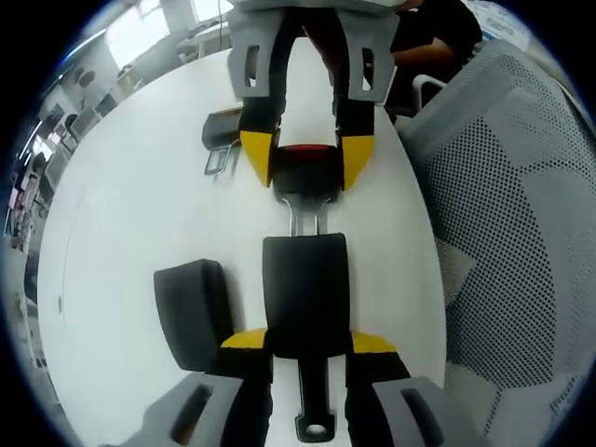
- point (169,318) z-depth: 97 millimeters
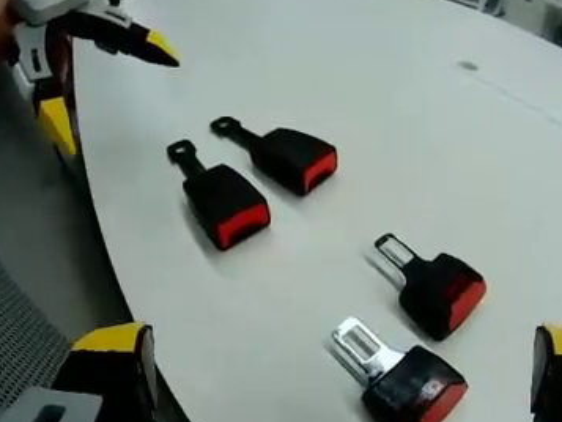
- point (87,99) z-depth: 460 millimeters
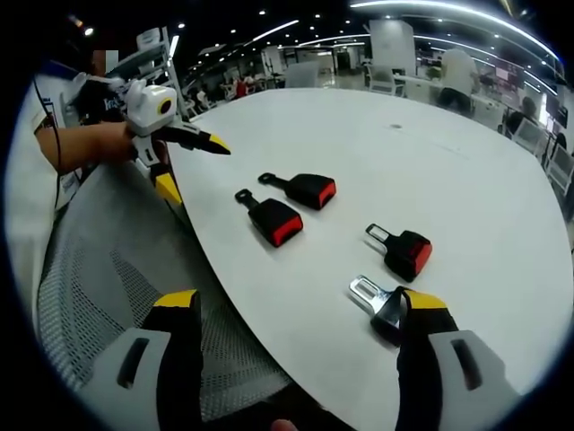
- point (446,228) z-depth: 225 millimeters
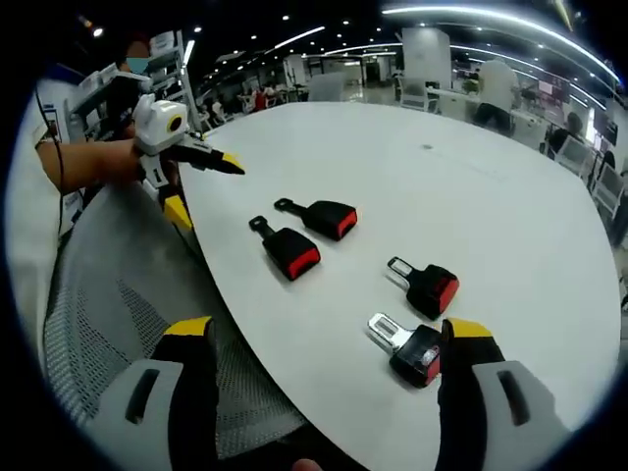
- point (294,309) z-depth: 223 millimeters
